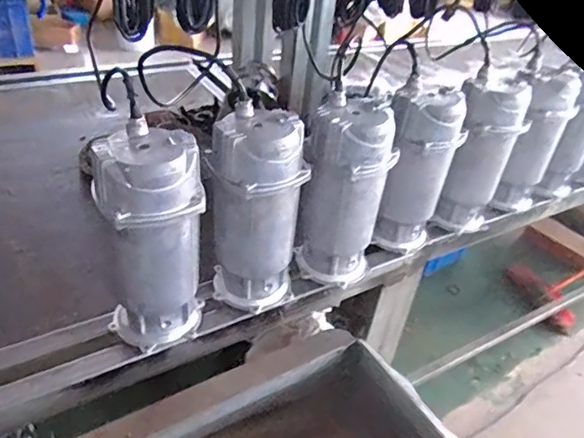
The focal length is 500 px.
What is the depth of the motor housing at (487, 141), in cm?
99.4
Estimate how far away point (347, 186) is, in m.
0.76
